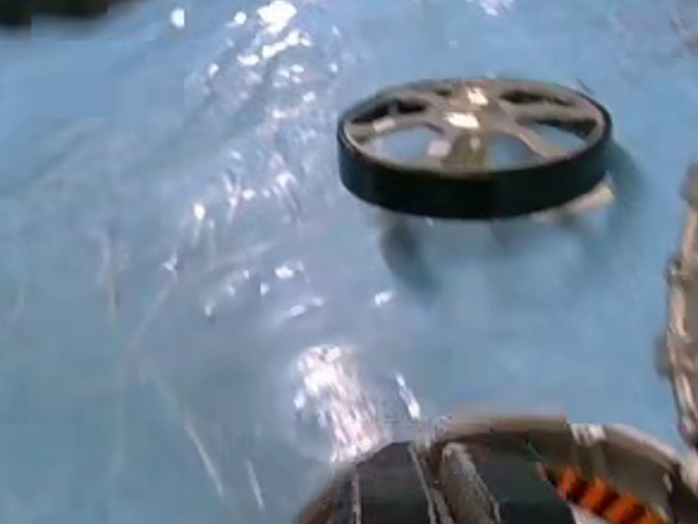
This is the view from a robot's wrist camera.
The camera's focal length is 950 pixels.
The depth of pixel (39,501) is 27.2 centimeters.
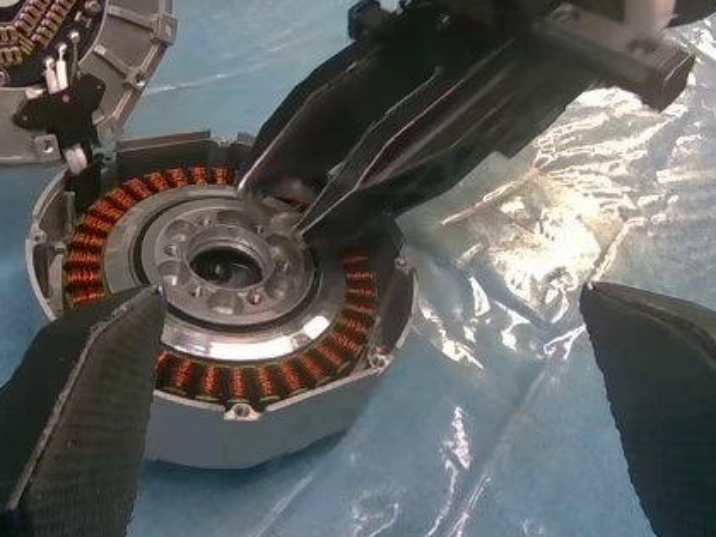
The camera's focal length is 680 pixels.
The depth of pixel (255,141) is 18.4 centimeters.
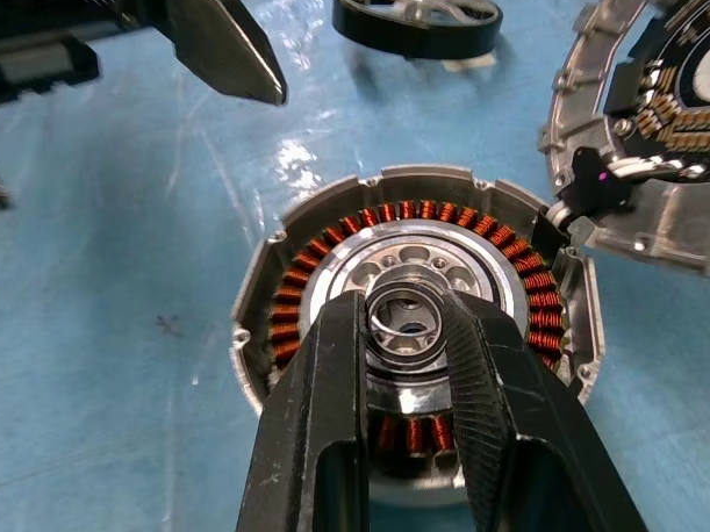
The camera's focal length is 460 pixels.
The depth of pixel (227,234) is 19.0 centimeters.
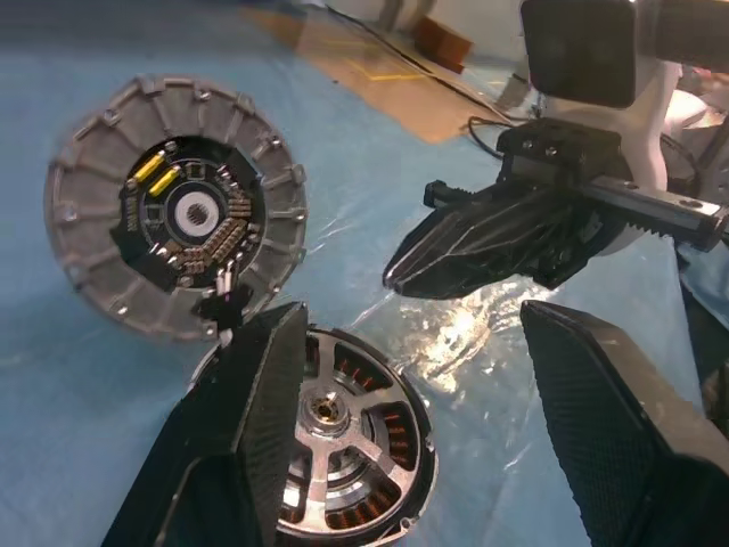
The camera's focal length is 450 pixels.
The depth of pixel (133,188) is 13.4 centimeters.
